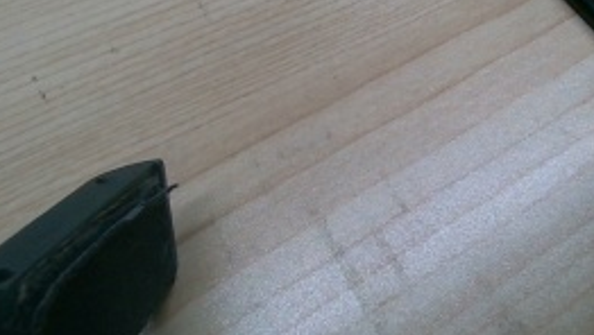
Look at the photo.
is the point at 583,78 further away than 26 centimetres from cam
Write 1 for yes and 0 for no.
0
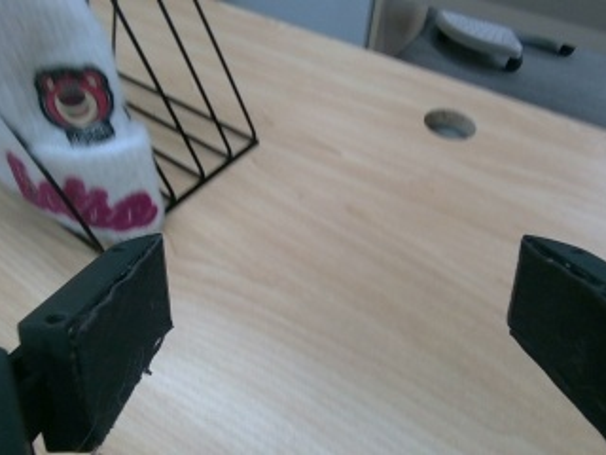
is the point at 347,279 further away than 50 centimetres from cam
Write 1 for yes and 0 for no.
0
